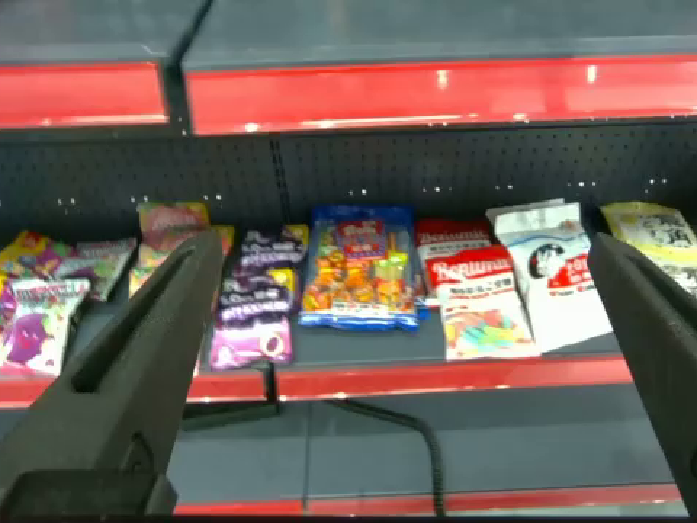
Question: Can you tell me whether point <106, 311> or point <578, 401> is closer to the camera?
Answer: point <106, 311>

Question: Tell me the distance between the camera and point <323, 411>. In m, please.
Answer: 0.984 metres

Question: is point <116, 100> closer than 0.1 metres to the camera
Answer: nope

Question: Of point <375, 191> and point <500, 398>, which has the smaller depth?
Answer: point <375, 191>

Question: What's the depth of point <299, 185> in this frame? In m, please.
Answer: 0.764 metres

Question: How much distance lies between point <578, 401> and point <500, 398>, point to point? In m, please.
Answer: 0.166 metres

Question: Length of the straight line joining point <323, 411> and point <375, 191>? In m, please.
Answer: 0.485 metres

